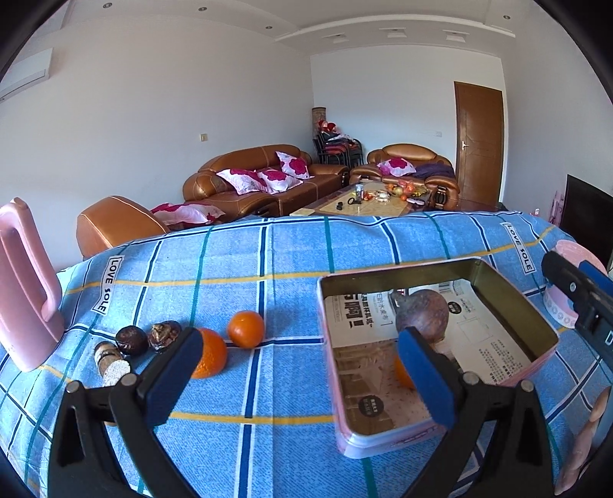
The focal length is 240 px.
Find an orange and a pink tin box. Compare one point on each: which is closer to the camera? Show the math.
Orange: pixel (245, 327), depth ≈ 19.3 cm
Pink tin box: pixel (388, 412), depth ≈ 13.5 cm
Depths: 13.5 < 19.3
Closer: pink tin box
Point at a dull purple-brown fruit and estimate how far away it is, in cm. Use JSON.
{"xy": [163, 334], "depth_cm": 19.2}
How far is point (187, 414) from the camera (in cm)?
14.0
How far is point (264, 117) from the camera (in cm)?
286.9
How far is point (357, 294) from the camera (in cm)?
23.3
